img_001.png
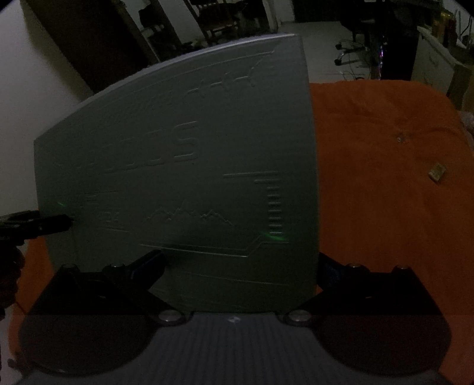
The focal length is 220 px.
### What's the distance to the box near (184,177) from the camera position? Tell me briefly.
Around 10.3 cm.

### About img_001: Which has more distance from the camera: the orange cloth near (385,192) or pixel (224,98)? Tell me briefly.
The orange cloth near (385,192) is the farther one.

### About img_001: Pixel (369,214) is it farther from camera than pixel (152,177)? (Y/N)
Y

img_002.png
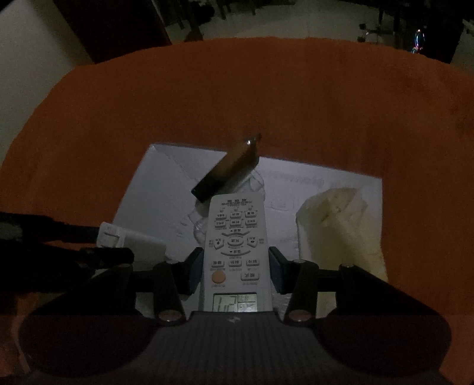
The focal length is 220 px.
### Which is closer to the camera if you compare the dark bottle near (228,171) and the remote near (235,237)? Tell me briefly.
Looks like the remote.

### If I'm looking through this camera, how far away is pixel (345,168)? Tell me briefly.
The camera is 24.3 cm from pixel (345,168).

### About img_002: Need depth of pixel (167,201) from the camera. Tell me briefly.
Its depth is about 28.7 cm.

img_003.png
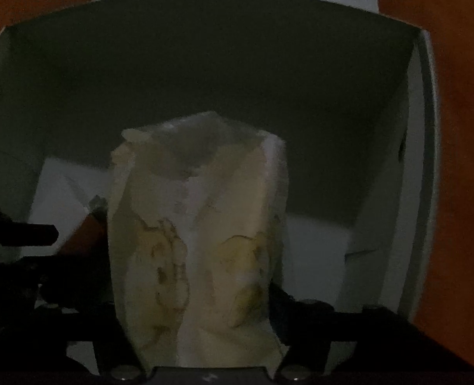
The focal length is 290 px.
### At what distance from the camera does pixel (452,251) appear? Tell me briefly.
19.1 cm from the camera.

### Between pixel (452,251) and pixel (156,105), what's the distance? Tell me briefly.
Somewhere around 29.4 cm.

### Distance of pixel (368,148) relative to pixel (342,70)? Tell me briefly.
Approximately 7.3 cm.

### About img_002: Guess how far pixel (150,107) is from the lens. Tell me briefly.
I'd say 38.3 cm.

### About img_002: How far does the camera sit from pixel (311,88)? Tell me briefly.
Approximately 30.9 cm.

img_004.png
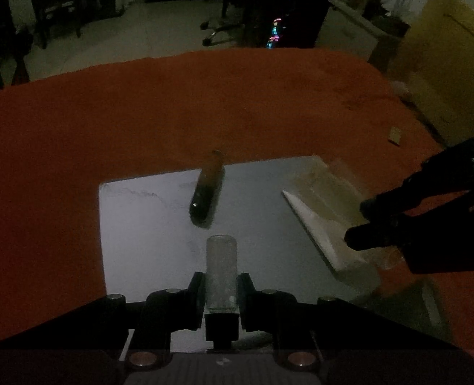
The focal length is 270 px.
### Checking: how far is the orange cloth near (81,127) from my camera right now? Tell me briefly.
Maybe 42.9 cm.

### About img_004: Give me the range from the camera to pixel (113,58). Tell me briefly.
Pixel (113,58) sits about 174.3 cm away.

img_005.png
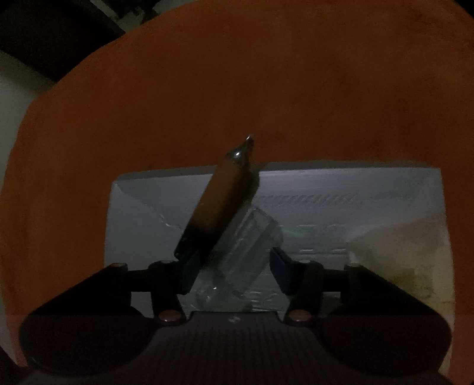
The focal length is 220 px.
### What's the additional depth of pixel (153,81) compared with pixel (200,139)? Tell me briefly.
Just about 5.0 cm.

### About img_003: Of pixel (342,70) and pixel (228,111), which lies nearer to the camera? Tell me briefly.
Pixel (342,70) is closer to the camera.

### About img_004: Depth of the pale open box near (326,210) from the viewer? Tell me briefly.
Approximately 33.8 cm.

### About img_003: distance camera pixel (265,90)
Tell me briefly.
It's roughly 22.8 cm from the lens.

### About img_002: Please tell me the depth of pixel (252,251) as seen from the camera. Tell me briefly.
About 12.3 cm from the camera.

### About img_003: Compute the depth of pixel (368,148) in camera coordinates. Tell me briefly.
Depth: 22.1 cm.

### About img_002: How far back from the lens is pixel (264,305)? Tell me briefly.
Close to 10.7 cm.

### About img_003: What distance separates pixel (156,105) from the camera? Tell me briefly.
Roughly 25.4 cm.

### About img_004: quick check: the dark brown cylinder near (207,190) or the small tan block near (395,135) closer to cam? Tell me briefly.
That would be the dark brown cylinder.

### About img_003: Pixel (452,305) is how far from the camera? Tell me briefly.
About 17.9 cm from the camera.

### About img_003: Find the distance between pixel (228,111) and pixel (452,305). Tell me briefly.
I'd say 25.6 cm.

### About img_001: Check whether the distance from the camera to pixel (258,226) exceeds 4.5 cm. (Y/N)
Y

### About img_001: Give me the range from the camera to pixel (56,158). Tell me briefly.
12.7 cm from the camera.

